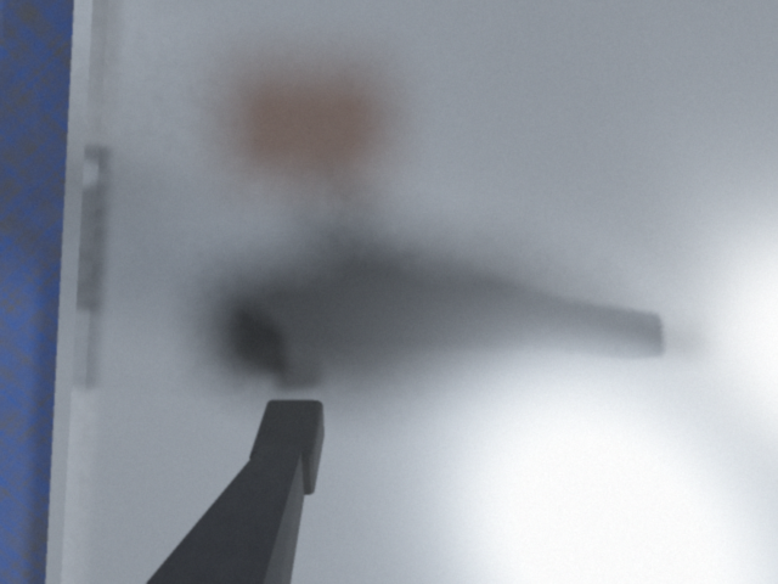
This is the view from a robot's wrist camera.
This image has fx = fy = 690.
Q1. Does the tray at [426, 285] lie left or right of the jaws? Answer in JSON.
A1. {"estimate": "left"}

Q2. Right or left: which way to slide the gripper toward the spot at [491, 56]? Answer in JSON.
A2. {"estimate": "left"}

Q3. Starting from the current fingertip position, how should the arm move in the gripper frame to reach the spot at [485, 335]? [cm] Answer in JSON. Use signs: + is right and down and forward.
A3. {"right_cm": -1.2, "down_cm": -0.7, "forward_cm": 1.7}

